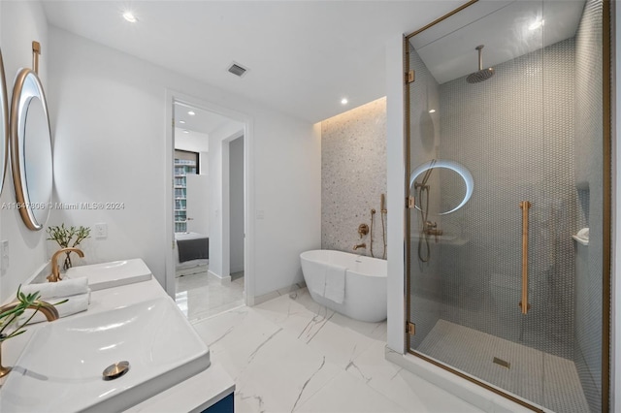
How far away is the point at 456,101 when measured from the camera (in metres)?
1.75

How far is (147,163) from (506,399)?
3.13 m

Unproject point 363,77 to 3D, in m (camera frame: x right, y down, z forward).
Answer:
(0.53, -1.29, 2.32)

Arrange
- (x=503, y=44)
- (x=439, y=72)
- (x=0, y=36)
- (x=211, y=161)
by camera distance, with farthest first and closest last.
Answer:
(x=211, y=161)
(x=439, y=72)
(x=503, y=44)
(x=0, y=36)

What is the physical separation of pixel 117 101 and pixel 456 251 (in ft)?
9.81

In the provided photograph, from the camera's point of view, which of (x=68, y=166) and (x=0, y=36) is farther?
(x=68, y=166)

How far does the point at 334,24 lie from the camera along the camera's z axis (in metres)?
1.67

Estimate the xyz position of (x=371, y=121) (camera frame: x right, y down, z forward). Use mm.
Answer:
(812, -1137, 3123)

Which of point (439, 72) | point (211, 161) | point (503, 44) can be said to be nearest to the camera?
point (503, 44)

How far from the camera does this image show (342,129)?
135 inches

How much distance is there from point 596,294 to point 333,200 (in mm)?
2673

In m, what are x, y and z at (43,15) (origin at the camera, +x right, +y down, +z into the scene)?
(-1.73, -1.24, 1.51)

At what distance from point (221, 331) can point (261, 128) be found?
91.0 inches

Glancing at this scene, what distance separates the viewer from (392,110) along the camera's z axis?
1.83 meters

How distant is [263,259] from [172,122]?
180 centimetres

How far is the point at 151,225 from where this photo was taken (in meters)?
2.08

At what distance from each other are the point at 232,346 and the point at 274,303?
892 millimetres

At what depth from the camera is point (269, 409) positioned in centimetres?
144

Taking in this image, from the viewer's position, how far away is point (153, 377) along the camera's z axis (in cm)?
59

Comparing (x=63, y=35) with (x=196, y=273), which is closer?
(x=63, y=35)

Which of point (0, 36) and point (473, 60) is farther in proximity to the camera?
point (473, 60)

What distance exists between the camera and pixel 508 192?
155 cm

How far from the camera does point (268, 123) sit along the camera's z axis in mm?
2998
